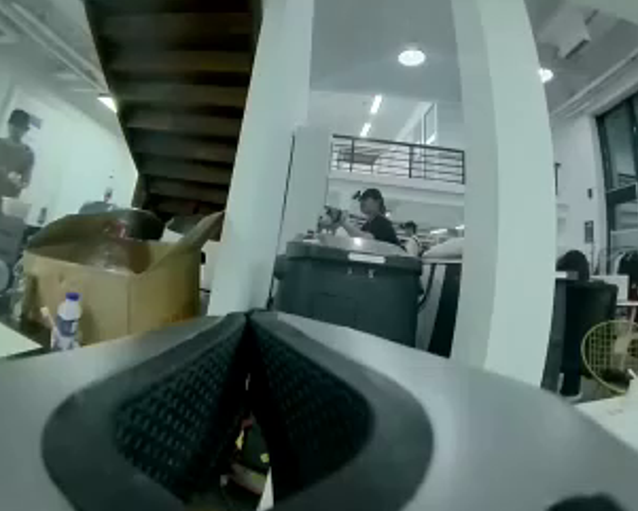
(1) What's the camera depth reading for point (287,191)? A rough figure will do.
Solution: Around 2.3 m.
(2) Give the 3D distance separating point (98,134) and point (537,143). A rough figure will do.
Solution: Around 4.3 m.
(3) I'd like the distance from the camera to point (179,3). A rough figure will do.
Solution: Around 1.4 m.
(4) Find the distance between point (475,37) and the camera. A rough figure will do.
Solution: Around 1.0 m.
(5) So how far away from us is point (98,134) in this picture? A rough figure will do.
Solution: Around 3.2 m.
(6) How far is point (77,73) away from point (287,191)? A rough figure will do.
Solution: Around 2.4 m.
